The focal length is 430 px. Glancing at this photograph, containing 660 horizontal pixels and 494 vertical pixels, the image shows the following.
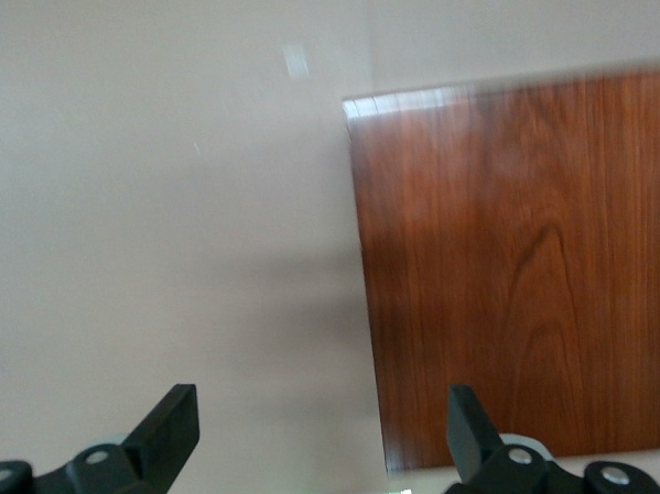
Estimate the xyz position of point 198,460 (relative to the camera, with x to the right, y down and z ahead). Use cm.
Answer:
(-20.3, 33.2, 66.2)

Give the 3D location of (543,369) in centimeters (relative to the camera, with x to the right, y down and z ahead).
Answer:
(19.0, 10.9, 37.2)

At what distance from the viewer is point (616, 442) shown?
385 millimetres

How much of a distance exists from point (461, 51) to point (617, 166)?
260 millimetres

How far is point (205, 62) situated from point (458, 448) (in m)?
0.53

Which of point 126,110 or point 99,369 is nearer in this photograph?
point 126,110

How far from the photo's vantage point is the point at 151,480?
121 millimetres

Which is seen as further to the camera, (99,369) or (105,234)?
(99,369)

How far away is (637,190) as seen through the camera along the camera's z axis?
333 millimetres

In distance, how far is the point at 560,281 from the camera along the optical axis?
1.159 ft

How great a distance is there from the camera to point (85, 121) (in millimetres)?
558

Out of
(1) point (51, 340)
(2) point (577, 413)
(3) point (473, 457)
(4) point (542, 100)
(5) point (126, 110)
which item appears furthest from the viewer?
(1) point (51, 340)

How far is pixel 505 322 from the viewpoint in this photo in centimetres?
36.4

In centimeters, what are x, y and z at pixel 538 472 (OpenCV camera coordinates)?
(4.9, 5.3, 9.9)

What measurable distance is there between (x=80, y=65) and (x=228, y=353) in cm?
42.6

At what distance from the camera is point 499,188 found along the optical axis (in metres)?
0.34

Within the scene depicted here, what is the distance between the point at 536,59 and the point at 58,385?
2.630ft

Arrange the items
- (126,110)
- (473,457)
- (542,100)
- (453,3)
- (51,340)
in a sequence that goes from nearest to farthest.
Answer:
(473,457)
(542,100)
(453,3)
(126,110)
(51,340)

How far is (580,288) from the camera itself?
35.4cm

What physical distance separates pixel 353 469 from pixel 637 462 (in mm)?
425

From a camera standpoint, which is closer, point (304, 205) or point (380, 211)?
point (380, 211)

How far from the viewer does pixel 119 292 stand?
60.8 cm

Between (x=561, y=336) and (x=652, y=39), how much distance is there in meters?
0.39
